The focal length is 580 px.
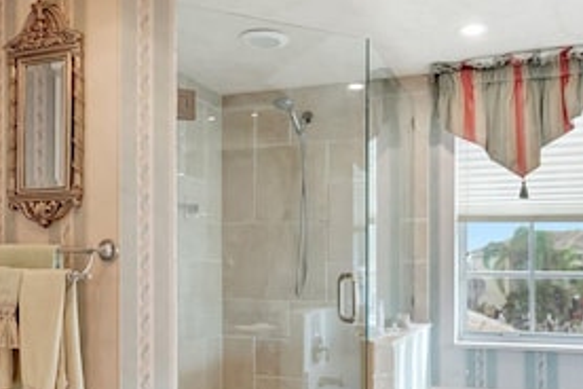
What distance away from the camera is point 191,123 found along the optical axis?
7.42 ft

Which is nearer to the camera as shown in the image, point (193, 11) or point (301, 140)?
point (193, 11)

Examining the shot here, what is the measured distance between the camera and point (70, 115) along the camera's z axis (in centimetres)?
185

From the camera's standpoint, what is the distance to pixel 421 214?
299 centimetres

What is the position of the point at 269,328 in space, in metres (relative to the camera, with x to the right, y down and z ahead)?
(-0.10, 0.64, 2.69)

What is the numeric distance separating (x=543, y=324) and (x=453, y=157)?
0.96 meters

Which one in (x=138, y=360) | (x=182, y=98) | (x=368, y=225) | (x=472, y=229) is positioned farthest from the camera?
(x=472, y=229)

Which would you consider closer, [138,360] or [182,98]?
[138,360]

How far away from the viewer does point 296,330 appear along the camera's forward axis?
2.65m

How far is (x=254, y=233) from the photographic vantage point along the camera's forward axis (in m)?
2.69

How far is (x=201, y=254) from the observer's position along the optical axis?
7.85 ft

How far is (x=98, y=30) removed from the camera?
189 cm

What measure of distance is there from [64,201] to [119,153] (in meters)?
0.23

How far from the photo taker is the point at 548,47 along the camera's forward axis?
273 centimetres

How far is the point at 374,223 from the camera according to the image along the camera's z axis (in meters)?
2.55

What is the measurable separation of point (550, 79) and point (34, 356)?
2475 mm

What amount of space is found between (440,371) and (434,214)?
802mm

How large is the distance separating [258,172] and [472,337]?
1.36 m

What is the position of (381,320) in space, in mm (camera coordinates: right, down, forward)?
(396, 557, 2481)

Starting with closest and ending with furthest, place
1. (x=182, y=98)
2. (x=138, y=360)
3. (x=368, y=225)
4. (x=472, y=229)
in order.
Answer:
(x=138, y=360), (x=182, y=98), (x=368, y=225), (x=472, y=229)

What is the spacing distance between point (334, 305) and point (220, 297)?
0.50 metres

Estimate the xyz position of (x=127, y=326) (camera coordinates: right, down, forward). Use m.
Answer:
(-0.50, 0.41, 1.75)

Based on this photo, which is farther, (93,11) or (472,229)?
(472,229)
